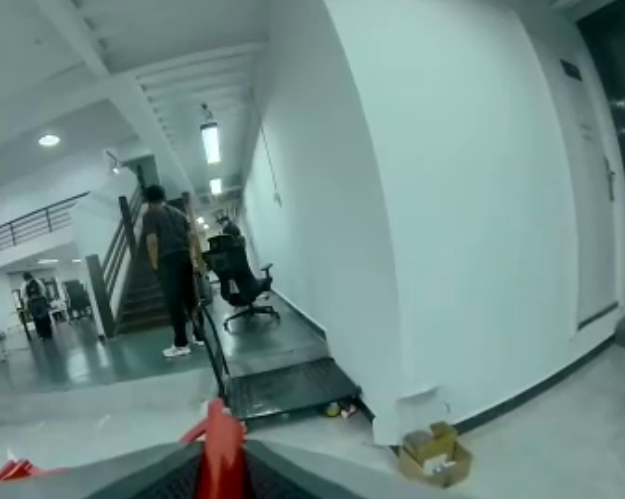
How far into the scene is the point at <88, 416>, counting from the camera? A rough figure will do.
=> 168cm
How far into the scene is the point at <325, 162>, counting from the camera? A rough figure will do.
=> 176cm
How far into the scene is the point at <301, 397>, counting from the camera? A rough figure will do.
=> 168cm
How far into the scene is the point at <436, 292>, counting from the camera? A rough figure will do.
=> 131cm
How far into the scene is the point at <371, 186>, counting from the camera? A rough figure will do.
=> 133cm
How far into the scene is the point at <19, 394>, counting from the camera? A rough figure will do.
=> 153cm
